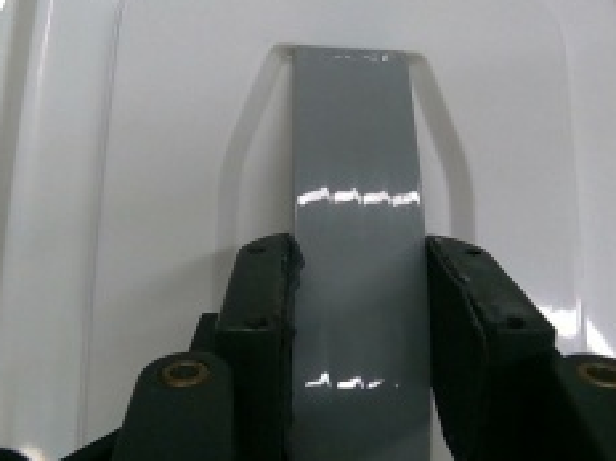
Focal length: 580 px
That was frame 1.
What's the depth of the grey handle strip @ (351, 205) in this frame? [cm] Around 10 cm.
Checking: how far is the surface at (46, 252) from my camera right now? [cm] Its depth is about 11 cm.
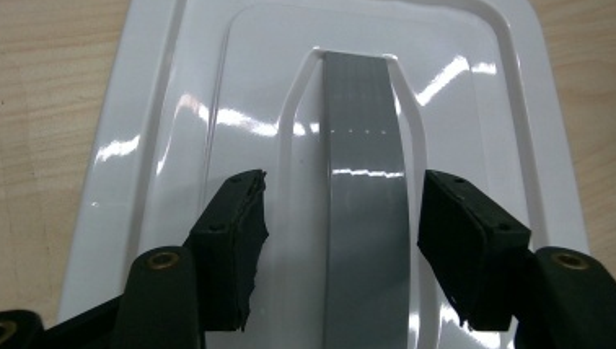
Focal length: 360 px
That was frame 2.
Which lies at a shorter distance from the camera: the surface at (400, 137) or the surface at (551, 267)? Closer: the surface at (551, 267)
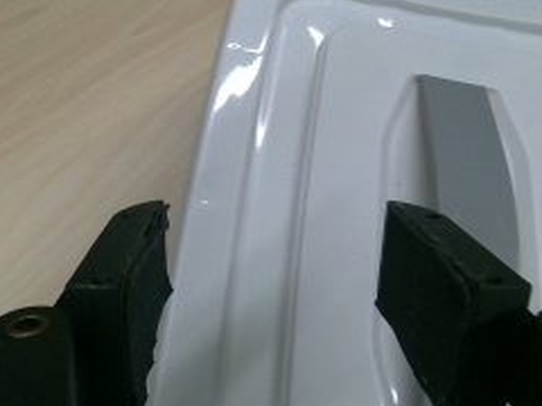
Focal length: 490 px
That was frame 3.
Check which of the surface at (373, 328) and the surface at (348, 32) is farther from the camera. The surface at (348, 32) is more distant.
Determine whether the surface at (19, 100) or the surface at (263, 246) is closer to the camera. the surface at (263, 246)
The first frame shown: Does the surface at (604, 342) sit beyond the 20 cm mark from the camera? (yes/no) No.
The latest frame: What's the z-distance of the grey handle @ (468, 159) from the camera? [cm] I'd estimate 16 cm.
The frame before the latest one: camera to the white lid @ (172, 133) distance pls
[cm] It's about 13 cm away.
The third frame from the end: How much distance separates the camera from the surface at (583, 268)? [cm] It's roughly 11 cm from the lens.
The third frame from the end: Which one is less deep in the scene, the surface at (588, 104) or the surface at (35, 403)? It looks like the surface at (35, 403) is nearer.
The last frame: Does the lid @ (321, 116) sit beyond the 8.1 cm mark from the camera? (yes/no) Yes.
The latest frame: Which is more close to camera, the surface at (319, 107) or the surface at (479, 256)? The surface at (479, 256) is closer.
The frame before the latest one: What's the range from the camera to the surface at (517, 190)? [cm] 14 cm from the camera.
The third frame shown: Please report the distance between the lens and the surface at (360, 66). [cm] The depth is 18 cm.
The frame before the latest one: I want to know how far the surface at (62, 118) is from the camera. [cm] That's 13 cm.
